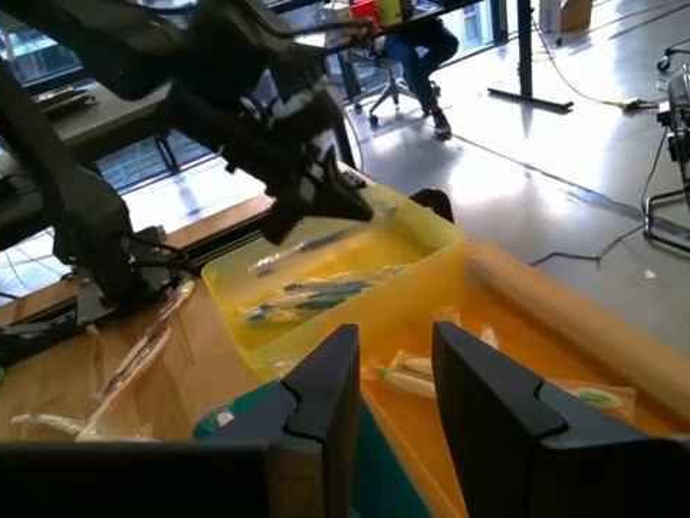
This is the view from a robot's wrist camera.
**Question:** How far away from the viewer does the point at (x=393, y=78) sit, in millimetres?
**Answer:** 3527 mm

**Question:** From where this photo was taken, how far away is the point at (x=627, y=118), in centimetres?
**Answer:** 253.8 cm

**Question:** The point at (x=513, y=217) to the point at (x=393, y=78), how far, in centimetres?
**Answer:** 190.4 cm

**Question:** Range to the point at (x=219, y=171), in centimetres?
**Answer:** 334.4 cm

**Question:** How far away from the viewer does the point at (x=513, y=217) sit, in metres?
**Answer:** 2.091 m

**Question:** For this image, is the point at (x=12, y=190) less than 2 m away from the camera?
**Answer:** Yes

